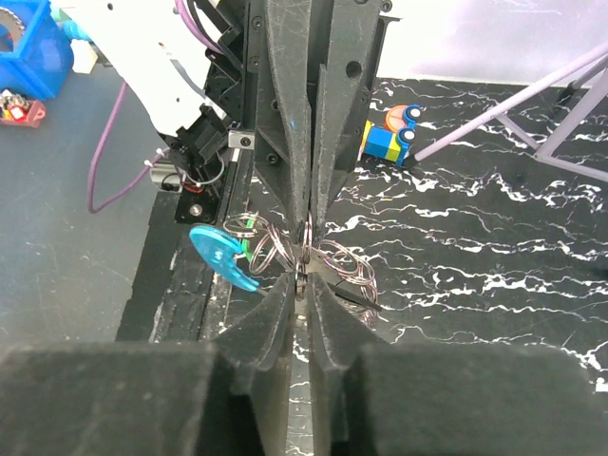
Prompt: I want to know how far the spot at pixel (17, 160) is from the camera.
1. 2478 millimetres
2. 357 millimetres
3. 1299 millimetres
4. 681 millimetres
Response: 4

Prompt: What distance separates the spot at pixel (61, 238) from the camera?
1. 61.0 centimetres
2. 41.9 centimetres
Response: 1

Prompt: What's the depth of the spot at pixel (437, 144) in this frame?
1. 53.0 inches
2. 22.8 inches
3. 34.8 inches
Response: 2

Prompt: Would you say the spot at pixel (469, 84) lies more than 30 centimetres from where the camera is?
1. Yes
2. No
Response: 1

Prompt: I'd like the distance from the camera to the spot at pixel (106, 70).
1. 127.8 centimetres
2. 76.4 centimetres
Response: 2

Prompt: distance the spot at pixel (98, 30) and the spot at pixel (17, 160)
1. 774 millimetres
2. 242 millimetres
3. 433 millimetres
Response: 3

